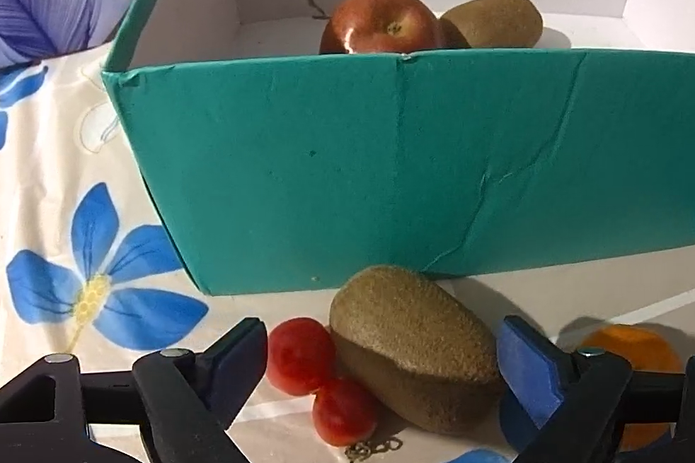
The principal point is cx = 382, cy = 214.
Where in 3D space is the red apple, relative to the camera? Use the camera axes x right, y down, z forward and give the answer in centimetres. (-0.1, -8.4, 23.9)
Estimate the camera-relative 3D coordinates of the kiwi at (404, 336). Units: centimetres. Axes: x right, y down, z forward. (0.8, 4.2, 15.6)
